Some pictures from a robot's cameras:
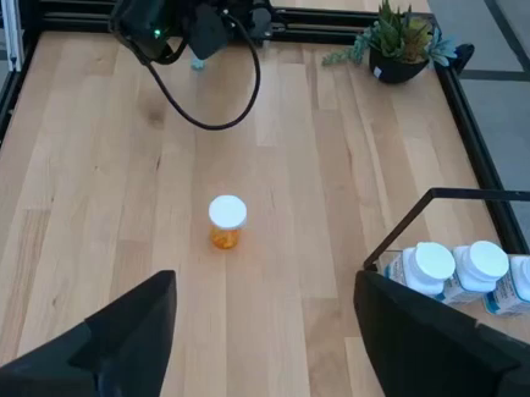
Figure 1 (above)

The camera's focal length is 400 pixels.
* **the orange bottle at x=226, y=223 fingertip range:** 356 millimeters
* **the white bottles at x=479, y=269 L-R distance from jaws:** Right by 237 millimeters
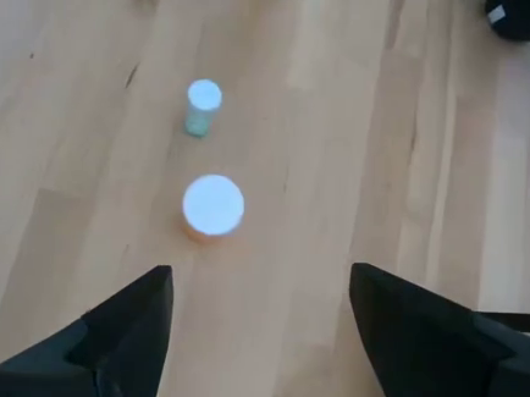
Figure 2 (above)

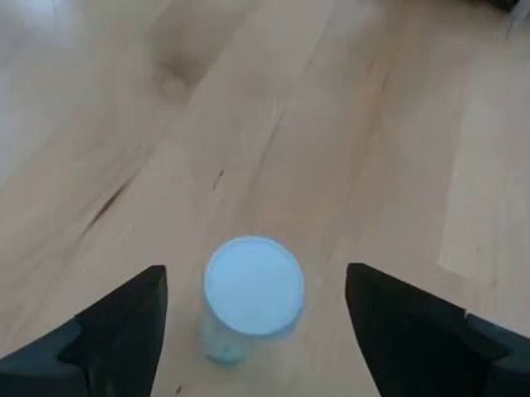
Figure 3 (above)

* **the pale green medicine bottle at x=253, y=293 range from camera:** 100 millimeters
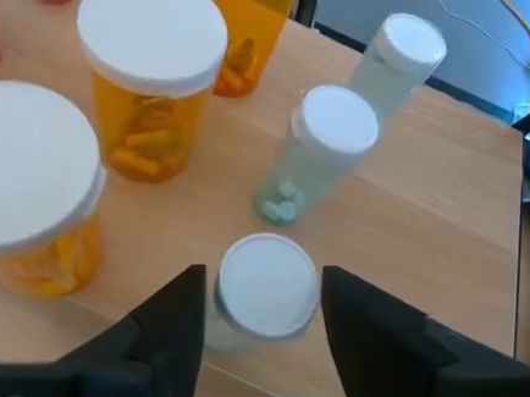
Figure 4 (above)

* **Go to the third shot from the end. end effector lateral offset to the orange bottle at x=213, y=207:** Left by 20 millimeters
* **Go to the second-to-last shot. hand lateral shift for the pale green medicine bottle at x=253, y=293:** Left by 3 millimeters
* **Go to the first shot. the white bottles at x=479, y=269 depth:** 384 millimeters
